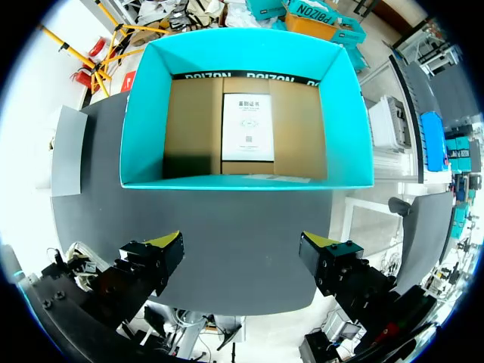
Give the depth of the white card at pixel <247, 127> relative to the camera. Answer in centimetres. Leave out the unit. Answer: 34.8
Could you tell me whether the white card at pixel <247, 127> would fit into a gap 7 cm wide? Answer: No.
